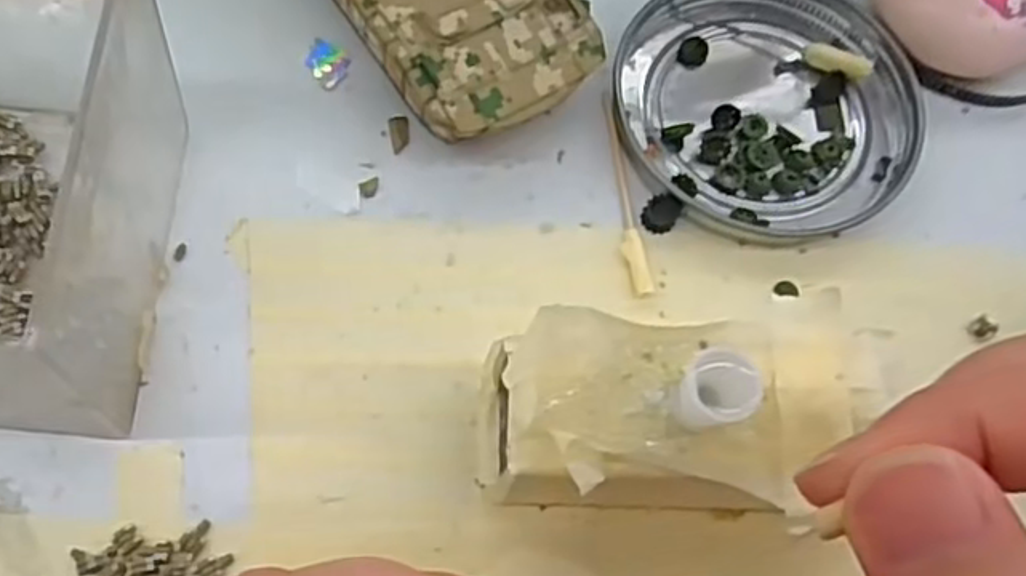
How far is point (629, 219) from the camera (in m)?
0.24
